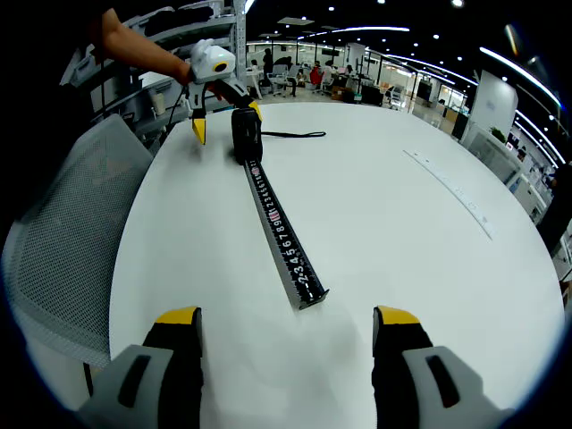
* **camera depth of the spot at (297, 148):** 34 cm.
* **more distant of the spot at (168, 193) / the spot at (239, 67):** The spot at (239, 67).
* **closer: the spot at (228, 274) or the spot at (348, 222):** The spot at (228, 274).
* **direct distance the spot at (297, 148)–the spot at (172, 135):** 39 cm.
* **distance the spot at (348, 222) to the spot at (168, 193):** 27 cm.
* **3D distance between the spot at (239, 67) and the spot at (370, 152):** 94 cm.
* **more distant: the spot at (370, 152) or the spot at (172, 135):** The spot at (172, 135).
